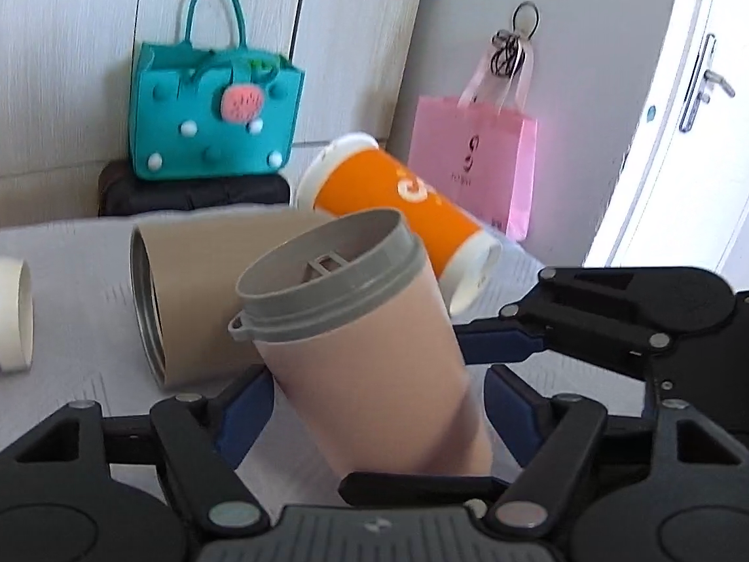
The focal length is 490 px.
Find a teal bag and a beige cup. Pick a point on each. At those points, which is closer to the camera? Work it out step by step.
Teal bag: pixel (206, 112), depth: about 73.8 cm
Beige cup: pixel (344, 314), depth: about 13.4 cm
Compare the depths: 13.4 < 73.8
Closer: beige cup
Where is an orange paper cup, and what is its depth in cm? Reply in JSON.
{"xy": [352, 175], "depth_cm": 33.3}
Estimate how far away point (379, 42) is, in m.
1.125
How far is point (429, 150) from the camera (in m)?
1.078
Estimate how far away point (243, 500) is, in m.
0.063
